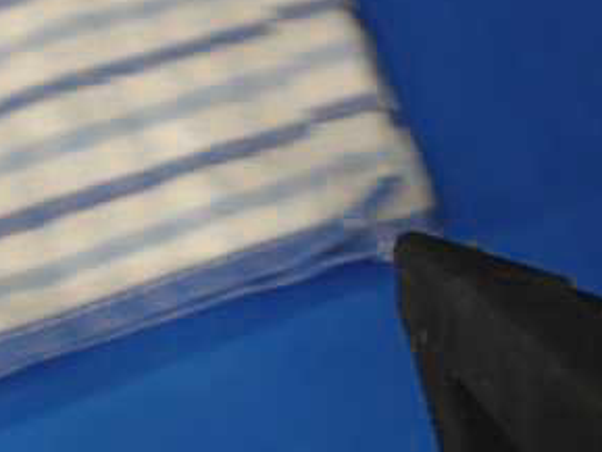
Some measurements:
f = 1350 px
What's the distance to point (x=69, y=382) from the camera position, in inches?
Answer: 11.2in
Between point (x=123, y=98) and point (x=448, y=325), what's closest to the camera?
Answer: point (x=448, y=325)
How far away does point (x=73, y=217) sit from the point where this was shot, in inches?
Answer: 11.6in
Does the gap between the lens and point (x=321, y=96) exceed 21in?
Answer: no
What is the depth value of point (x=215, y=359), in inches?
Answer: 11.4in
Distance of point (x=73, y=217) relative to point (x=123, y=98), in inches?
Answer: 1.2in
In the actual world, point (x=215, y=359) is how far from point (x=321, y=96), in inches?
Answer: 2.6in
